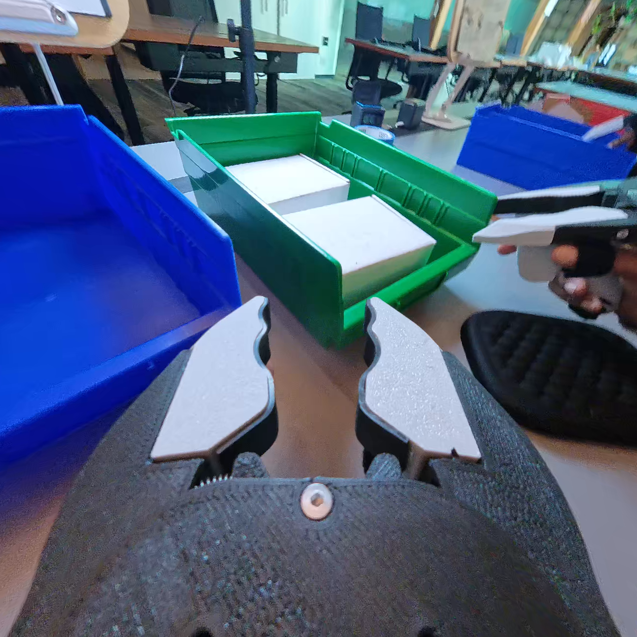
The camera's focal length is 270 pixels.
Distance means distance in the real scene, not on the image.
Can you estimate how far the spot at pixel (14, 501) is from the spot at pixel (476, 15)? Roughly is fine. Answer: From the spot at pixel (476, 15) to the spot at pixel (14, 501) it is 1.21 meters.
distance from the spot at pixel (178, 2) to the spot at pixel (123, 106)? Roughly is fine. Answer: The 3D distance between the spot at pixel (178, 2) and the spot at pixel (123, 106) comes to 0.87 meters.
distance camera the spot at pixel (38, 443)
Roughly is fine. Answer: The range from the camera to the spot at pixel (38, 443) is 0.15 meters.
farther from camera: the spot at pixel (476, 15) than the spot at pixel (123, 106)? (Y/N) Answer: N
Between the spot at pixel (14, 501) and the spot at pixel (398, 1), which is further from where the shot was taken? Answer: From the camera's viewpoint, the farther of the spot at pixel (398, 1) and the spot at pixel (14, 501) is the spot at pixel (398, 1).
